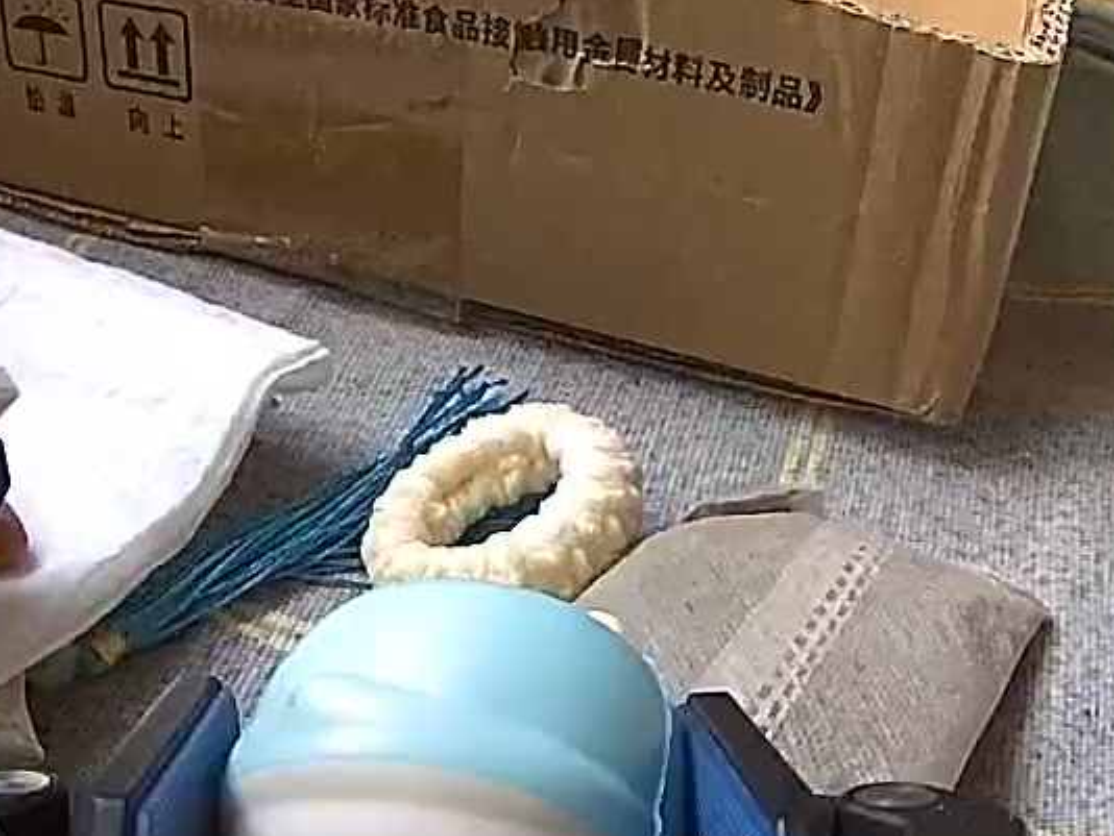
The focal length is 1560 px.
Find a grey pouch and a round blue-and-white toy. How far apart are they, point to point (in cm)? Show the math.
Grey pouch: pixel (875, 657), depth ≈ 20.4 cm
Round blue-and-white toy: pixel (457, 799), depth ≈ 12.4 cm
Gap across the image ≈ 5.7 cm
Depth gap = 20.4 - 12.4 = 8.0 cm
Total distance = √(gap across the image² + depth gap²) = √(5.7² + 8.0²) = 9.8 cm
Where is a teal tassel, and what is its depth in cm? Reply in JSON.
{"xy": [305, 545], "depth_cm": 24.5}
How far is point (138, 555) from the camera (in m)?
0.222
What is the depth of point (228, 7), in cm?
27.8
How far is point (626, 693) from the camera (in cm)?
13.7
